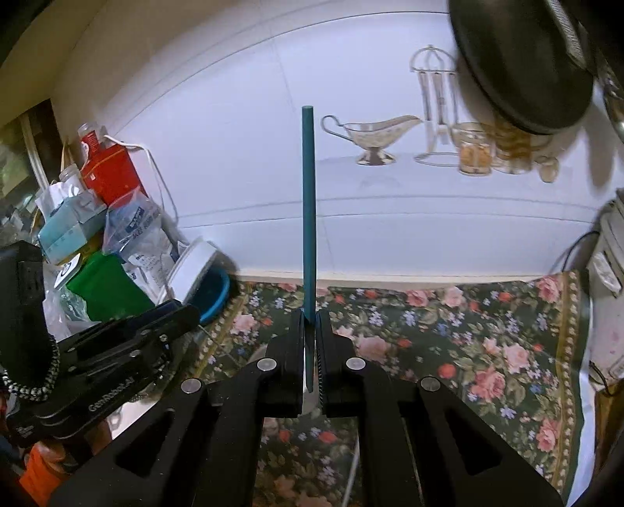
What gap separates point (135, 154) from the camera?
41.2 centimetres

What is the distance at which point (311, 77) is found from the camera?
24.8 cm

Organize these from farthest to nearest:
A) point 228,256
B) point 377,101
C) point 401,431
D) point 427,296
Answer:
point 228,256
point 427,296
point 377,101
point 401,431

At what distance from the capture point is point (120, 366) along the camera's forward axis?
8.5cm

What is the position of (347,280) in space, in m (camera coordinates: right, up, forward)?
(0.081, -0.042, 0.452)

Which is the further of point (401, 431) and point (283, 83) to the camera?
point (283, 83)

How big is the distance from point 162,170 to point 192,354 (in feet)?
1.30

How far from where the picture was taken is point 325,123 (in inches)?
11.38

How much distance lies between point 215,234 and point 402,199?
38.6 cm

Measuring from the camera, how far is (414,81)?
21.3cm

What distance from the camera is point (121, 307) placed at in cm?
39.8

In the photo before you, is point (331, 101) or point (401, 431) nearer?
point (401, 431)

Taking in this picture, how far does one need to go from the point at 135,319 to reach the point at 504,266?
0.53m

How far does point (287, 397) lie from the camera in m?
0.07

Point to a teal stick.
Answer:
(308, 218)

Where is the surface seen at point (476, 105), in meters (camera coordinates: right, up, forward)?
(0.216, 0.192, 0.199)

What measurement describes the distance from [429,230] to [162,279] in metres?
0.49

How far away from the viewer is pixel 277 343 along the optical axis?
90 mm
